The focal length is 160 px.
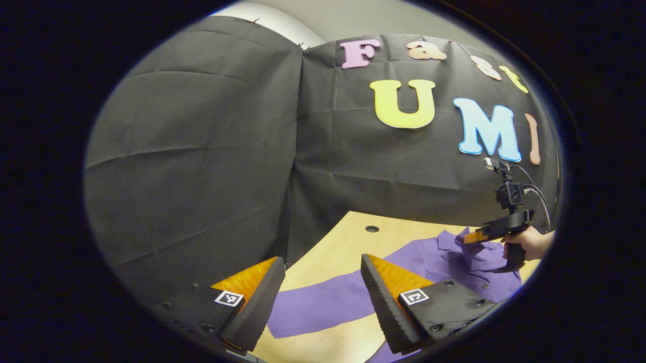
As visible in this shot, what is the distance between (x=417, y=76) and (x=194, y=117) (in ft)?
3.899

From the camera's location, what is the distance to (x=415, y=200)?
27.26 inches

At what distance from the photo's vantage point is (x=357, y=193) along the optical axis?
871 mm

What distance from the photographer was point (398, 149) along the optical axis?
723 millimetres

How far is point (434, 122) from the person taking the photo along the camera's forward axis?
0.597m

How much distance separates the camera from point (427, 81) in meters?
0.568

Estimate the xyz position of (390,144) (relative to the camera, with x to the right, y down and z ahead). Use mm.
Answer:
(345, -234, 745)

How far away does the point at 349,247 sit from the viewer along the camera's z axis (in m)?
0.479

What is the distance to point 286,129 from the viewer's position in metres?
1.007

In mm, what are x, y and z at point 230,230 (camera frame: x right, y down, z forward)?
(-470, 263, 701)

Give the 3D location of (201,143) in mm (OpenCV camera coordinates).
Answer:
(-554, -217, 566)

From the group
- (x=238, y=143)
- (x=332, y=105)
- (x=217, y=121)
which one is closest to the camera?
(x=217, y=121)

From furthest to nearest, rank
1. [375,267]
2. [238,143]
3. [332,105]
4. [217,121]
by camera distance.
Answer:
[332,105] > [238,143] > [217,121] > [375,267]

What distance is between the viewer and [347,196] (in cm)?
90.5

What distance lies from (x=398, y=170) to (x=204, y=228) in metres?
0.986

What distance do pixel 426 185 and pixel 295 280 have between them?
70.0 cm

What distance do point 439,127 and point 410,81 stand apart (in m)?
0.353

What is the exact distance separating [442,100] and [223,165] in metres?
1.174

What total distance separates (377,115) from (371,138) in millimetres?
157

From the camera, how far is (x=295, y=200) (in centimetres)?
111.8

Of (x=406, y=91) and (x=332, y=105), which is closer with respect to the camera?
(x=406, y=91)

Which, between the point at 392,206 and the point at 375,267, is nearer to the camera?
the point at 375,267
